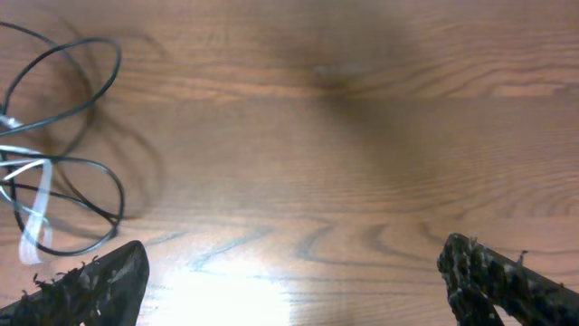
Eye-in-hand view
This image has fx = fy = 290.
Camera distance of the surface at x=139, y=19? Tell me briefly.
Depth: 427 mm.
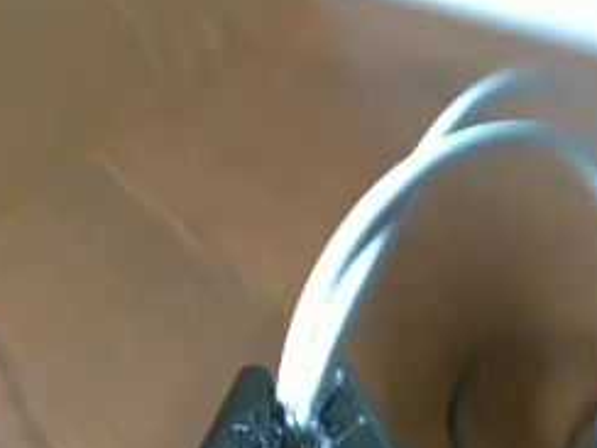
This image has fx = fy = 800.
Camera distance of the surface at x=30, y=405? Tell me briefly.
Depth: 663 mm.
